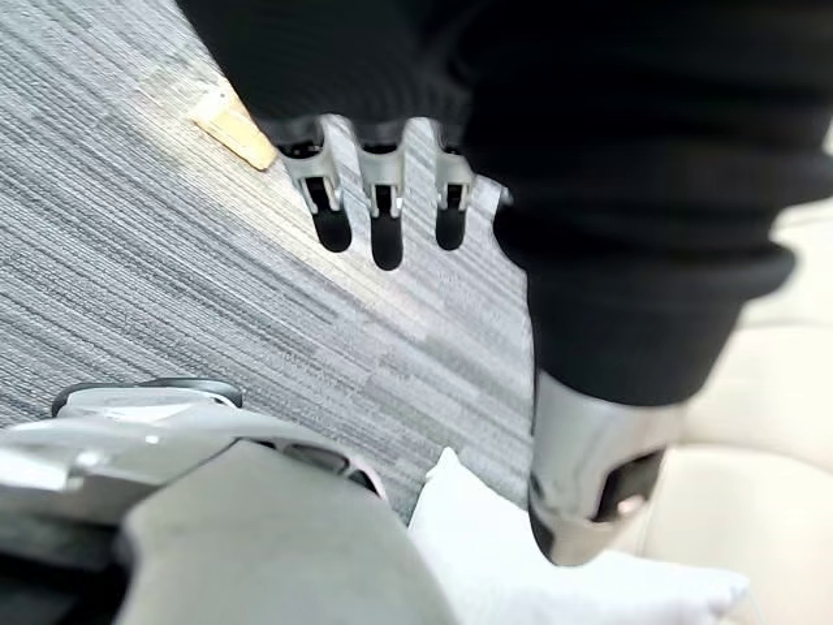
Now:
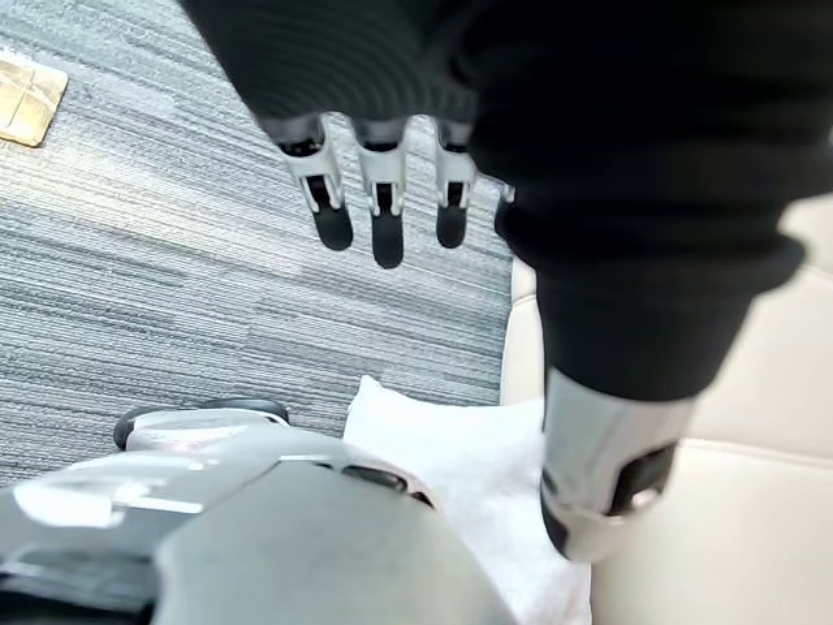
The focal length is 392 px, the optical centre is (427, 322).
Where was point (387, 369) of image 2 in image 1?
[466, 447]
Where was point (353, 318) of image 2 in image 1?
[453, 393]
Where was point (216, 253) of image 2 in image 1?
[366, 304]
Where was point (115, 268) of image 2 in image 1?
[286, 293]
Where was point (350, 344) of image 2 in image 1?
[443, 415]
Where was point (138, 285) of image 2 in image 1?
[299, 313]
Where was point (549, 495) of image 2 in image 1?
on the gripper
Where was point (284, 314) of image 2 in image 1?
[400, 372]
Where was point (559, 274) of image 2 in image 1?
on the gripper
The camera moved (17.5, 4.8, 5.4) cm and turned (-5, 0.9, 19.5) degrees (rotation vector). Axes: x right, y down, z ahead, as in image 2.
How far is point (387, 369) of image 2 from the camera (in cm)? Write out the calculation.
Same point in image 1: (466, 447)
Lens distortion: small
Without the rotation = (466, 447) rotated by (5, -0.9, -19.5) degrees = (492, 392)
Disparity in x = 492 - 387 = 105 px
Pixels from centre = 492 - 427 = 65 px
Depth = (focal length * move right - pixels from centre * move ahead) / disparity = (392 * 17.5 - 65 * 5.4) / 105 = (6860 - 351) / 105 = 6509 / 105 = 62.0 cm
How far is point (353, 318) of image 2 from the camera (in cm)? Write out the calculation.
Same point in image 1: (453, 393)
Lens distortion: small
Without the rotation = (453, 393) rotated by (5, -0.9, -19.5) degrees = (463, 347)
Disparity in x = 463 - 353 = 110 px
Pixels from centre = 463 - 427 = 36 px
Depth = (focal length * move right - pixels from centre * move ahead) / disparity = (392 * 17.5 - 36 * 5.4) / 110 = (6860 - 194.4) / 110 = 6665.6 / 110 = 60.6 cm
